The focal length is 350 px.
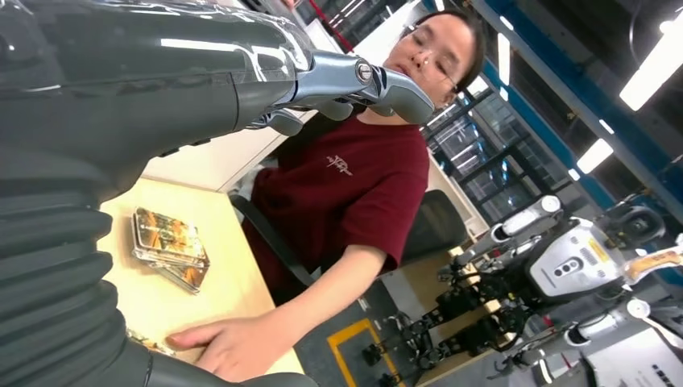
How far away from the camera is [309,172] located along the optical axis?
75.0 cm

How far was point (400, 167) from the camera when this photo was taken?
68.9 cm

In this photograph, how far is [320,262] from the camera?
760mm
